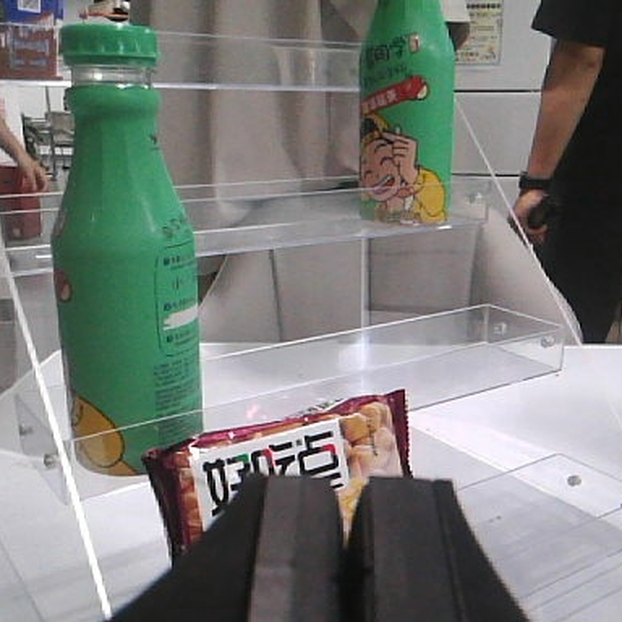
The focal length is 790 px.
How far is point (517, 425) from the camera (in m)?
0.710
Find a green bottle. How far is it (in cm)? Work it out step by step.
Location: (123, 234)
Edge pixels: (52, 253), (193, 241)
Size in the image = sqrt((193 - 52)^2 + (253 - 241)^2) = 142 px
Real size ≈ 6.3 cm
Distance = focal length * real size / size in the image = 790 * 6.3 / 142 = 35.0 cm
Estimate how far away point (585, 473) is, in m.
0.614
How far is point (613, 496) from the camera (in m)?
0.581
